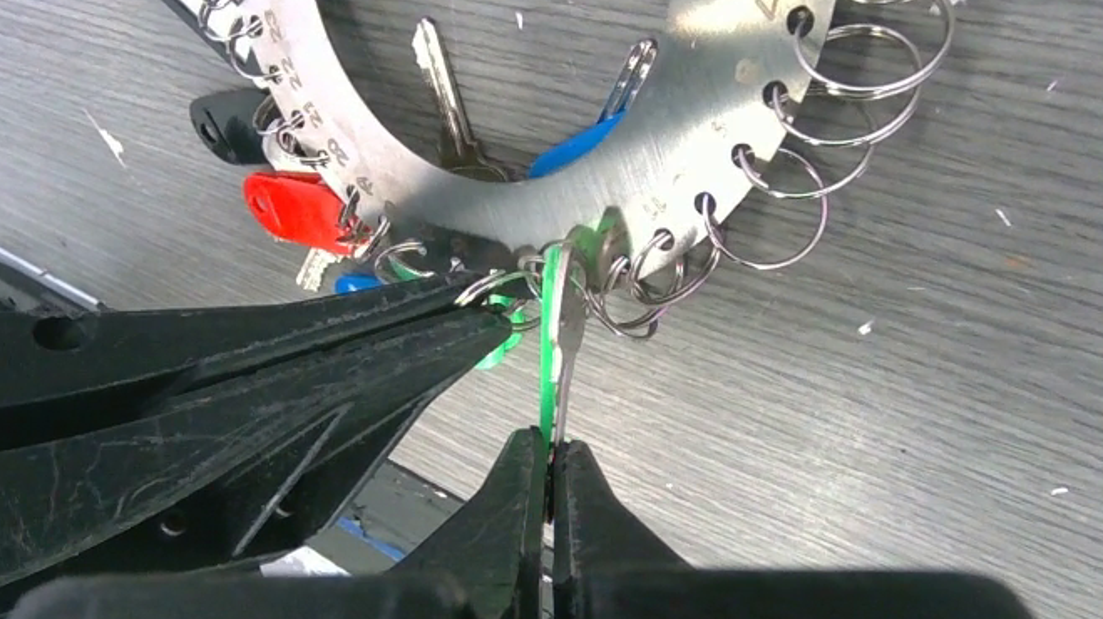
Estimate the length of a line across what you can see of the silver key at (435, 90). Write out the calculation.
Physical size ~ 3.4 cm
Edge pixels: (412, 42), (479, 179)
Size in pixels = sqrt((479 - 412)**2 + (179 - 42)**2) = 153 px
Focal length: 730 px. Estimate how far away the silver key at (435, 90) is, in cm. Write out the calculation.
Depth = focal length * physical size / size in pixels = 730 * 3.4 / 153 = 16.2 cm
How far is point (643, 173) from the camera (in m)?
0.142
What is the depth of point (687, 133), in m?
0.132
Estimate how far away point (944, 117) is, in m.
0.117
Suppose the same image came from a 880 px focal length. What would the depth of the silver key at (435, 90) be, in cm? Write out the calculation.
Depth = focal length * physical size / size in pixels = 880 * 3.4 / 153 = 19.6 cm
